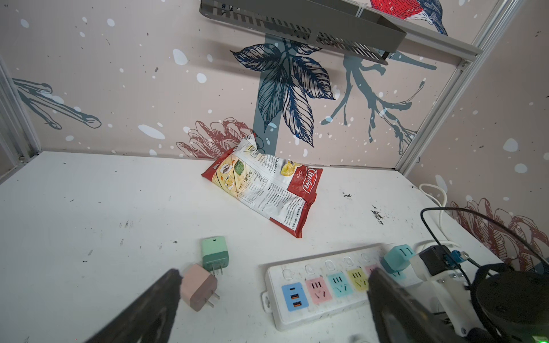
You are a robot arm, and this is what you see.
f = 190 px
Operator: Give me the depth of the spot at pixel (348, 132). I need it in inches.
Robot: I'd estimate 27.3 inches.
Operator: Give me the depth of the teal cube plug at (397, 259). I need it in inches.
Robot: I'd estimate 13.4 inches.
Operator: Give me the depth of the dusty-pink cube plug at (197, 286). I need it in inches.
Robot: I'd estimate 10.8 inches.
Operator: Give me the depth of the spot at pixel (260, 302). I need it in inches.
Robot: I'd estimate 11.9 inches.
